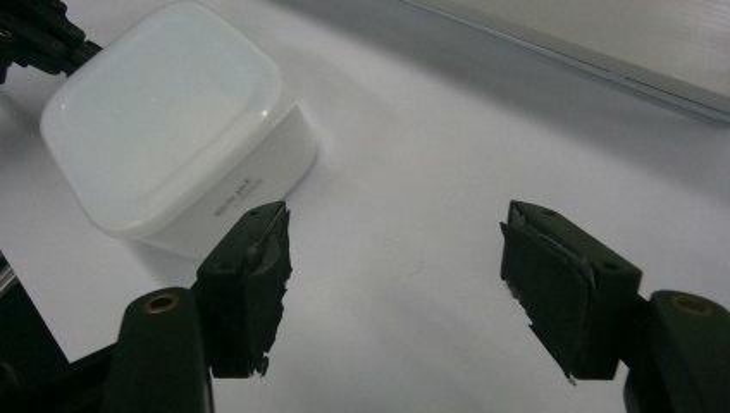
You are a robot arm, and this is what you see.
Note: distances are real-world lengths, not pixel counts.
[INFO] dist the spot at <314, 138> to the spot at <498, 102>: 11.1 centimeters
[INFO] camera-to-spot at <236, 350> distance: 7.1 centimeters
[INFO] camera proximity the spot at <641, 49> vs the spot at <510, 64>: The spot at <641, 49>
